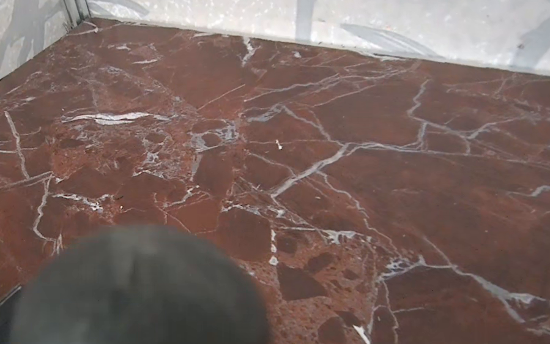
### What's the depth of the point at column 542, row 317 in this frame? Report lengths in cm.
Estimated at 26.9 cm.

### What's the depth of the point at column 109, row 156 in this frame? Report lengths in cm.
Estimated at 36.3 cm.

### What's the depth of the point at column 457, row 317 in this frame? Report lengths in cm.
Estimated at 26.7 cm.

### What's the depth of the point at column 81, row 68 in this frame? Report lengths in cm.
Estimated at 48.5 cm.

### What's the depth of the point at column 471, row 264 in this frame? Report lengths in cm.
Estimated at 29.1 cm.

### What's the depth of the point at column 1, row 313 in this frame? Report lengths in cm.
Estimated at 11.3 cm.

